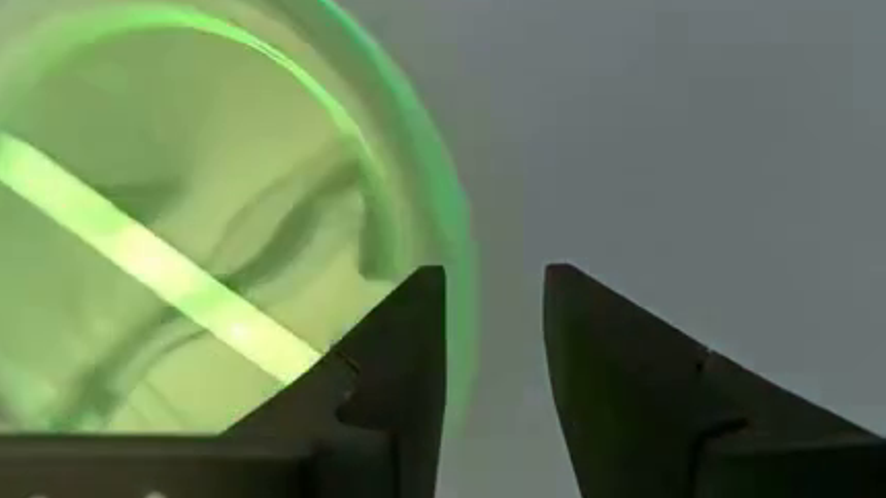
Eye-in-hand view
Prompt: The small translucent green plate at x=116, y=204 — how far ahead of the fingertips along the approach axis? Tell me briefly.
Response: Something like 4.0 cm.

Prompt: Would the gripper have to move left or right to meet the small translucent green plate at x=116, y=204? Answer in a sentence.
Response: I'm going with left.

